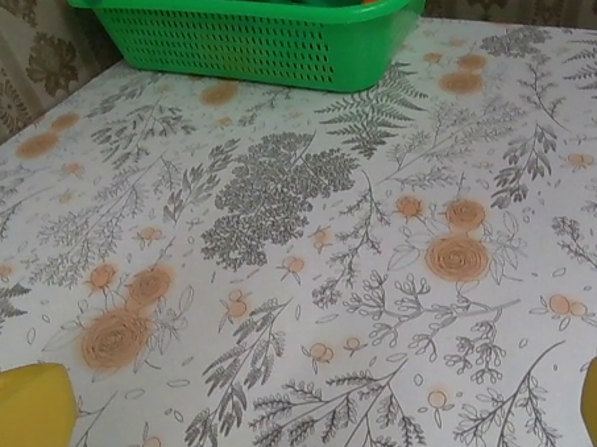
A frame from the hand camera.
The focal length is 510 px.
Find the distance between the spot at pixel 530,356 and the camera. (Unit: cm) 27.1 cm.
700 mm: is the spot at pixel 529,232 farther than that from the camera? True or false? False.
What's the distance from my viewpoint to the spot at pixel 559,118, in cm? 41.0 cm.
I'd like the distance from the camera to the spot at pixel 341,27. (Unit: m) 0.407 m.
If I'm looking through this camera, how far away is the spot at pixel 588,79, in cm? 44.3 cm.
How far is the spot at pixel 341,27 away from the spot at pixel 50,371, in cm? 37.3 cm.
